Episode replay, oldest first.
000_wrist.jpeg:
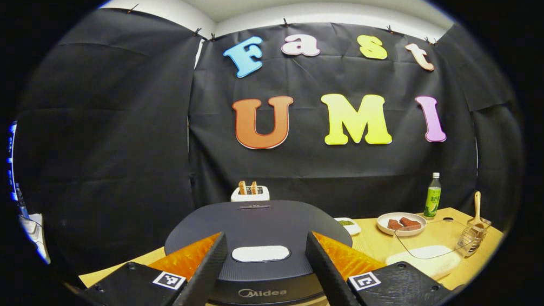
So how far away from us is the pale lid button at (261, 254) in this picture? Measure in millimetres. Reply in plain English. Maybe 131 millimeters.
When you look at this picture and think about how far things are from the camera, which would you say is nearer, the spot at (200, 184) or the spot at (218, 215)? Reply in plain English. The spot at (218, 215), by the look of it.
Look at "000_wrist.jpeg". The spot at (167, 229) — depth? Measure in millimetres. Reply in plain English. 721 millimeters or so.
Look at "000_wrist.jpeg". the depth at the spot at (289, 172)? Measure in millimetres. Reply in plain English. Estimated at 841 millimeters.
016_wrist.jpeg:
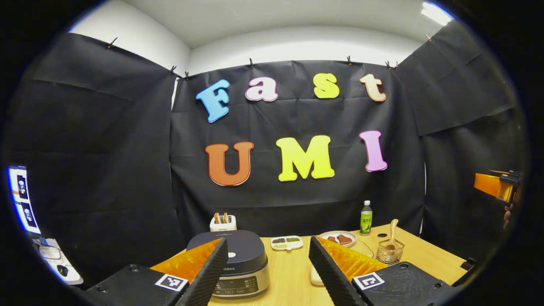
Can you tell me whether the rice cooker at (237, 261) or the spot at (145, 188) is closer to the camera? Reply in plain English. That's the rice cooker at (237, 261).
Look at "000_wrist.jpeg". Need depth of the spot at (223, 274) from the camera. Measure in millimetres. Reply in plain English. Looks like 100 millimeters.
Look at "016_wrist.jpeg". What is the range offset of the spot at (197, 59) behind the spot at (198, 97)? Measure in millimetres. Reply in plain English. Looks like 654 millimeters.
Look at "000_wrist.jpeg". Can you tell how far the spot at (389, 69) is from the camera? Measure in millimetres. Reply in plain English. About 752 millimeters from the camera.
